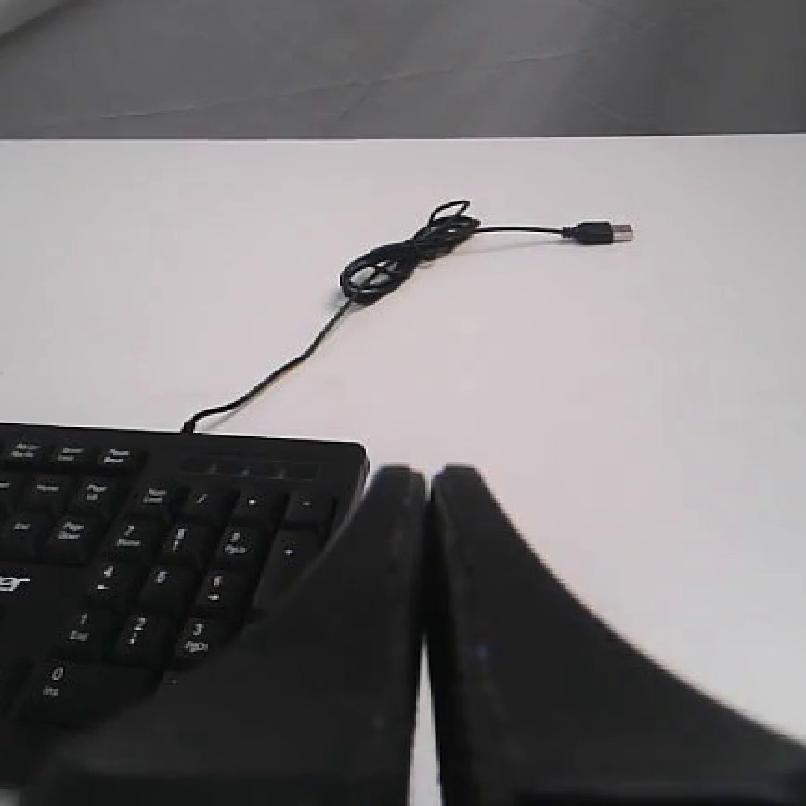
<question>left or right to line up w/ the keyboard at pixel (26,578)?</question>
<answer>left</answer>
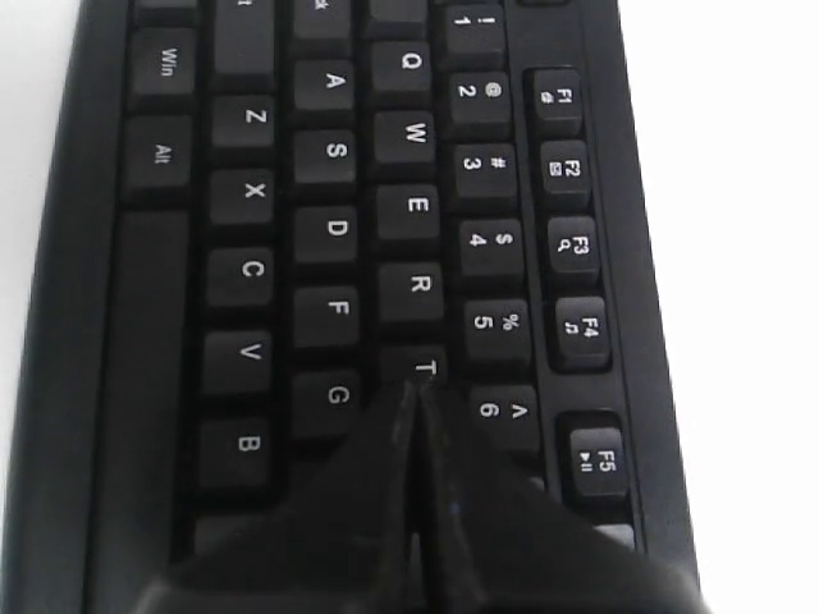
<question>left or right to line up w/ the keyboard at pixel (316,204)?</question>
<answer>left</answer>
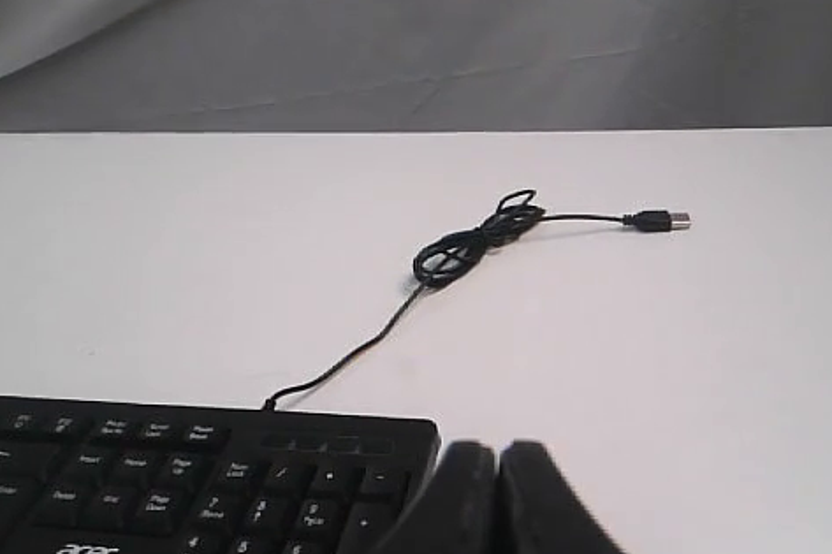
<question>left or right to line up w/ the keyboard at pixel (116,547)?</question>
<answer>left</answer>
